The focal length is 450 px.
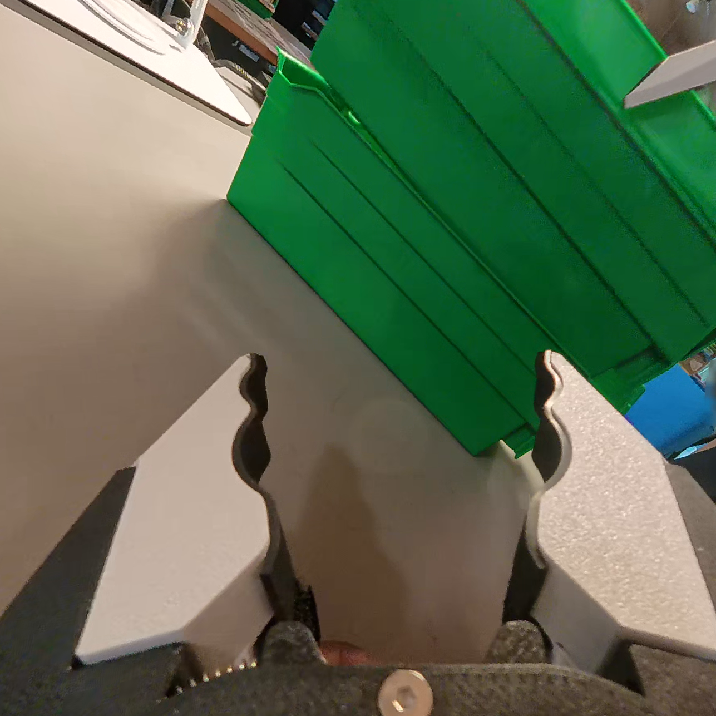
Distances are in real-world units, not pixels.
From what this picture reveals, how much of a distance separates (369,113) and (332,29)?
48 millimetres

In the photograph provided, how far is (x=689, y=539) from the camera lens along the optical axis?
0.213 feet

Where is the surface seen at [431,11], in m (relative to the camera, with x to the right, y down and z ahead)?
(0.042, -0.181, 0.251)

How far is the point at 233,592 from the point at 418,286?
25.3 cm

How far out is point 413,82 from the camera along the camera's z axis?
0.266 meters

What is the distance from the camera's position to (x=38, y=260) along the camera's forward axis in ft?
0.657

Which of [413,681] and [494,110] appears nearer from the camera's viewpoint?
[413,681]

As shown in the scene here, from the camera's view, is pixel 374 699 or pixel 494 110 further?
pixel 494 110

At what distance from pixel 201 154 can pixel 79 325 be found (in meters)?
0.241

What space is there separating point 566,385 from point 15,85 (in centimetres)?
33.0

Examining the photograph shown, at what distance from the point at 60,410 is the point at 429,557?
0.168 metres

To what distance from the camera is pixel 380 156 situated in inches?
11.11

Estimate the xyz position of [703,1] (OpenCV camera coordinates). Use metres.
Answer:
(3.255, -3.310, 4.172)

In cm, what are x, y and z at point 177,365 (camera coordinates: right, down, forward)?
(-7.7, 0.4, 20.6)

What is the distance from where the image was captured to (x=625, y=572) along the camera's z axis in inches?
2.41

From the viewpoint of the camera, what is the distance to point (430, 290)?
11.58 inches

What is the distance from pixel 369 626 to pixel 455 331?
0.187 m

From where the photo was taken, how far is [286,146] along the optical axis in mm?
313

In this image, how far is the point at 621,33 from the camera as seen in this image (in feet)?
0.717

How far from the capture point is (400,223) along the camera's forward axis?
0.290 meters
